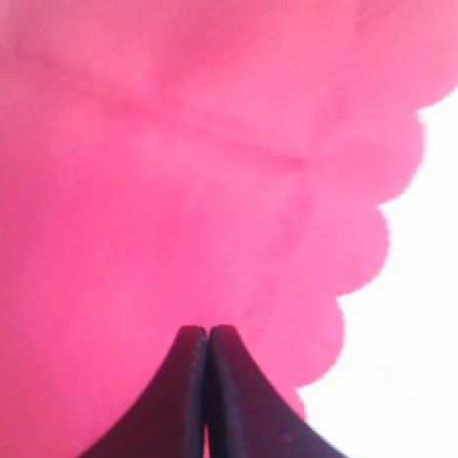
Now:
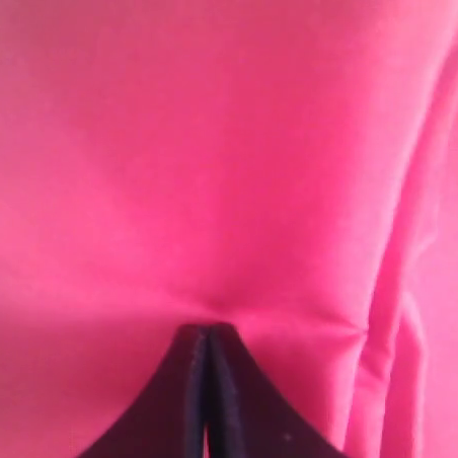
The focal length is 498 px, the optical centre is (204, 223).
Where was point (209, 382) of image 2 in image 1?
on the gripper
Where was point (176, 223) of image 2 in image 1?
[183, 18]
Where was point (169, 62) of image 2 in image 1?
out of view
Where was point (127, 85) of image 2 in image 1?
out of view
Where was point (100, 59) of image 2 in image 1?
out of view
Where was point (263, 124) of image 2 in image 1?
out of view
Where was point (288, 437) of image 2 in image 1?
on the gripper
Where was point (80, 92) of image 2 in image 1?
out of view
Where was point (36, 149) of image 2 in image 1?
out of view
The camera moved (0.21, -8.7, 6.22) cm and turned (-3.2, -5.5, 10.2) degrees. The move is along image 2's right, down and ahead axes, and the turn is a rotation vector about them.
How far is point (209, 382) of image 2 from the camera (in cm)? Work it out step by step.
Match in image 1: it moves with the camera, so can't triangulate
Estimated depth: about 9.9 cm
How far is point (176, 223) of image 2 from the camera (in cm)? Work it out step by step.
Match in image 1: (183, 18)
Lens distortion: small
Without the rotation = (183, 18) rotated by (3.2, 5.5, -10.2) degrees = (191, -12)
Parallax in y = -12 - 223 = -235 px
Pixels from centre = -12 - 223 = -235 px
Depth = (focal length * move down - pixels from centre * move ahead) / parallax = (498 * (-8.7) - (-235) * 6.22) / (-235) = (-4332.6 - (-1461.7)) / (-235) = -2870.9 / (-235) = 12.2 cm
